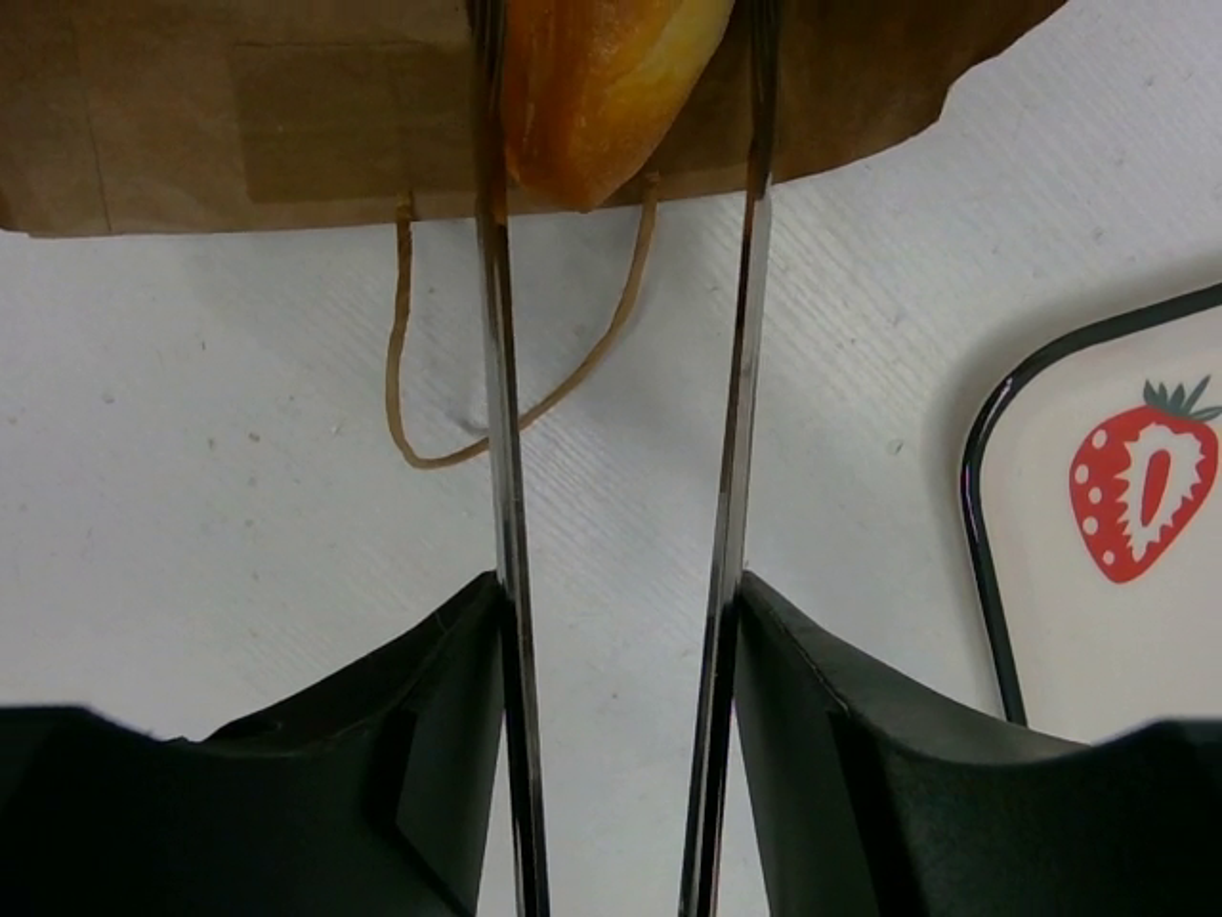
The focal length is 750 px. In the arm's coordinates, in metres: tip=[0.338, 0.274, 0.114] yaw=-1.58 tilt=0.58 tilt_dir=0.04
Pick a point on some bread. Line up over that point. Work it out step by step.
Bread: pixel (600, 71)
Going straight down, the gripper lands at: (634, 435)
Gap right in the image ≈ -0.006 m
Gap up in the image ≈ 0.098 m
Image right, in the arm's axes = (cos(yaw), sin(yaw)) = (cos(-1.58), sin(-1.58)) = (-0.009, -1.000)
Image up, in the arm's axes = (-sin(yaw), cos(yaw)) = (1.000, -0.009)
Move = gap right × image right + gap up × image up = -0.006 × (-0.009, -1.000) + 0.098 × (1.000, -0.009) = (0.098, 0.005) m
Goal = tip + move = (0.338, 0.274) + (0.098, 0.005) = (0.436, 0.279) m
Distance to move = √(0.098² + 0.005²) = 0.098 m
Lined up already (within 0.02 m)? 0.098 ≥ 0.02, so no
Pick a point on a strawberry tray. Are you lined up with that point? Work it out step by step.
Strawberry tray: pixel (1093, 507)
Going straight down, the gripper lands at: (634, 435)
Gap right in the image ≈ 0.150 m
Gap up in the image ≈ -0.022 m
Image right, in the arm's axes = (cos(yaw), sin(yaw)) = (cos(-1.58), sin(-1.58)) = (-0.009, -1.000)
Image up, in the arm's axes = (-sin(yaw), cos(yaw)) = (1.000, -0.009)
Move = gap right × image right + gap up × image up = 0.150 × (-0.009, -1.000) + (-0.022) × (1.000, -0.009) = (-0.023, -0.150) m
Goal = tip + move = (0.338, 0.274) + (-0.023, -0.150) = (0.315, 0.124) m
Distance to move = √((-0.023)² + (-0.150)²) = 0.152 m
Lined up (within 0.02 m)? 0.152 ≥ 0.02, so no
